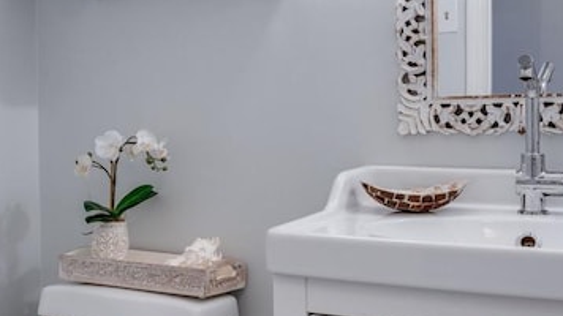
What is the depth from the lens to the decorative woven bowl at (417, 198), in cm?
155.9
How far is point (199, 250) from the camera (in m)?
1.868
